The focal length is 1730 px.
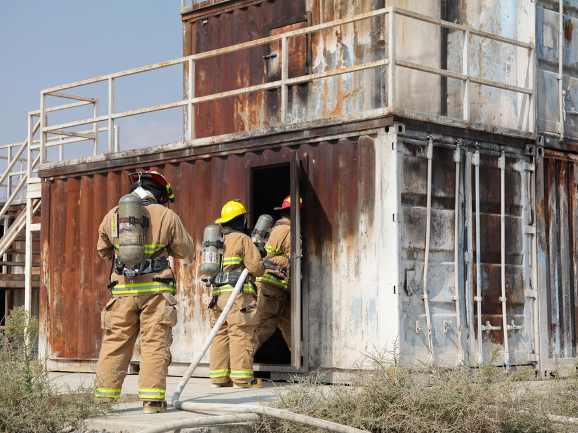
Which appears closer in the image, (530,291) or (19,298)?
(530,291)

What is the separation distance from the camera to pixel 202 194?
889 inches

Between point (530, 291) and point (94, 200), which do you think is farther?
point (94, 200)

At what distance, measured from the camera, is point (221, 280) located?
62.2 ft

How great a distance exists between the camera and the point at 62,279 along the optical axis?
83.3 ft

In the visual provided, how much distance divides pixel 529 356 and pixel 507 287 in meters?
0.95

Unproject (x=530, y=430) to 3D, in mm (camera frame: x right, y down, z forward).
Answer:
(1806, 1602, 12933)

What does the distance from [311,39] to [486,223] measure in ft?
21.3

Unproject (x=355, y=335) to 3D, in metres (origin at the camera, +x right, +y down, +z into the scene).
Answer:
(0.74, 1.31, 19.08)

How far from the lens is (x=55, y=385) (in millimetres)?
13724

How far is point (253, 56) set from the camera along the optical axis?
27.4m

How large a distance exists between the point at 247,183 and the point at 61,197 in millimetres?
5541

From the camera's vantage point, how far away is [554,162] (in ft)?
73.4

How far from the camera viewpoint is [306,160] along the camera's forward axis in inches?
803

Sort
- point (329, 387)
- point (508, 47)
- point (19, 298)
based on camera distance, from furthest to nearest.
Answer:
point (19, 298)
point (508, 47)
point (329, 387)

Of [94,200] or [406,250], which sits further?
[94,200]

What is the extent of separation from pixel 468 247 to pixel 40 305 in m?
8.16

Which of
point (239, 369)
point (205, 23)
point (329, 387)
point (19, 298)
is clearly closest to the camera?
point (329, 387)

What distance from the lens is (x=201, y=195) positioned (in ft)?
74.1

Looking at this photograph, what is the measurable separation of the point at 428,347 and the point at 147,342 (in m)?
4.95

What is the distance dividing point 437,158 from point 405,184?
0.91 m

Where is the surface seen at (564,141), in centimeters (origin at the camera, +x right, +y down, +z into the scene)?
(359, -98, 2262)

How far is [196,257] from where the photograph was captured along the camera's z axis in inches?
888
